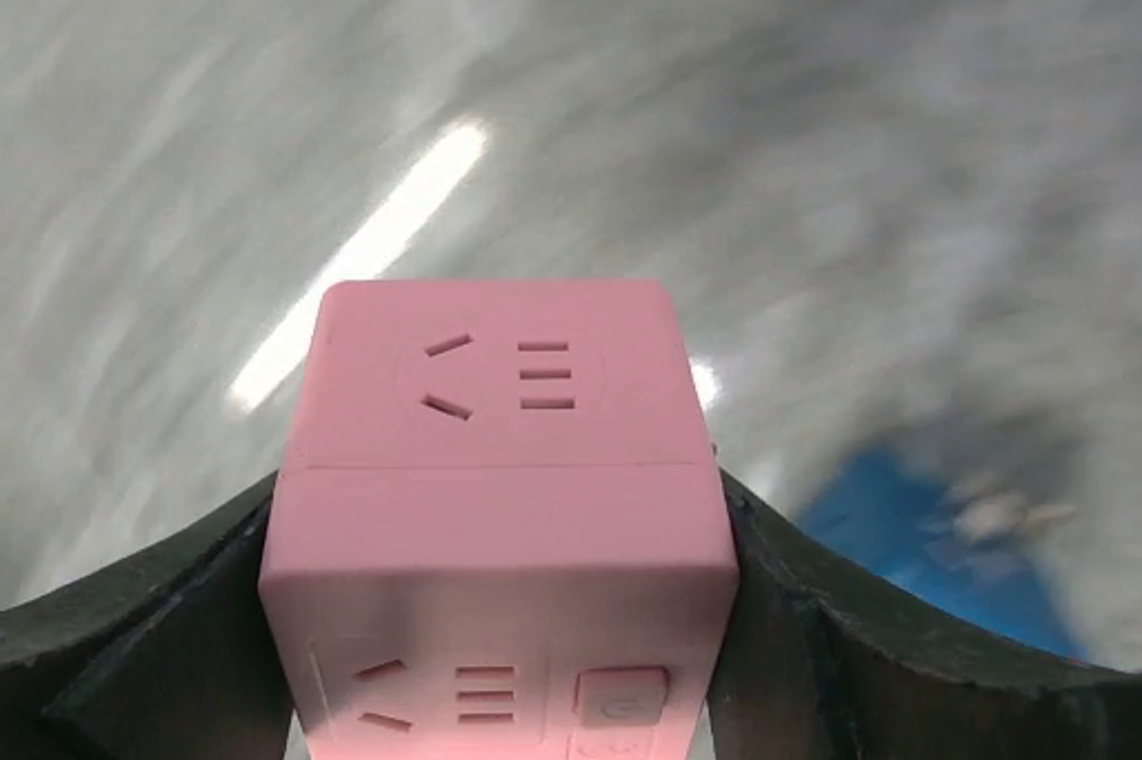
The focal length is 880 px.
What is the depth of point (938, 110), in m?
0.21
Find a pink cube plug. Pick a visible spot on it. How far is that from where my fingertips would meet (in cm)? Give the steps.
Where the fingertips would meet: pixel (503, 484), depth ≈ 14.9 cm
Pink cube plug: pixel (501, 578), depth ≈ 10.4 cm
Forward = object depth − fingertip depth = 10.4 − 14.9 = -4.5 cm
Right of the fingertips ≈ 0.1 cm
Down from the fingertips ≈ 0.6 cm
Distance = √(forward² + right² + down²) = √((-4.5)² + 0.1² + 0.6²) = 4.5 cm
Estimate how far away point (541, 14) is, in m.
0.22
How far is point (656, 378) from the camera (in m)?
0.13
